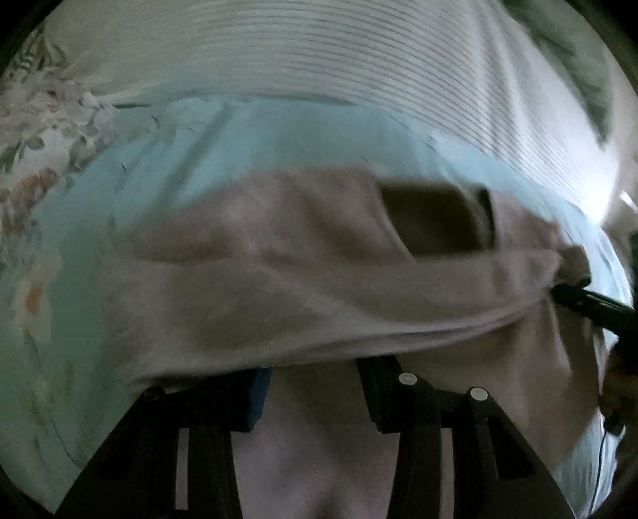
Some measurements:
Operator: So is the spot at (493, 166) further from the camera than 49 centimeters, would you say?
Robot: No.
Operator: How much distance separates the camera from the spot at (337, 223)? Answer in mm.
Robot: Its depth is about 165 millimeters.
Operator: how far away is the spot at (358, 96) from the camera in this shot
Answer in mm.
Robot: 257 millimeters from the camera.
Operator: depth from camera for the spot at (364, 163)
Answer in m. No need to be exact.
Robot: I'd say 0.20 meters.
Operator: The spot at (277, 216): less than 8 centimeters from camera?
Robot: No.
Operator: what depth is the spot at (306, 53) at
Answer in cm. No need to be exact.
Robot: The camera is 22 centimeters from the spot at (306, 53).
